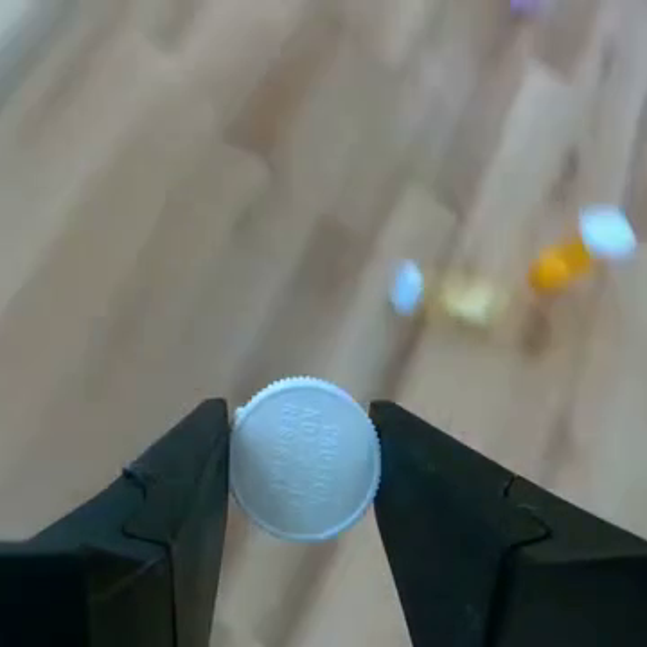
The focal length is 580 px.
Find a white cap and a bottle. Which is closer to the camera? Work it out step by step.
White cap: at (306, 441), depth ≈ 9.7 cm
Bottle: at (604, 241), depth ≈ 31.0 cm
Depths: 9.7 < 31.0
Answer: white cap
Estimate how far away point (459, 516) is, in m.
0.070
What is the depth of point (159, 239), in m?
0.349
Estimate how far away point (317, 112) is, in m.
0.390
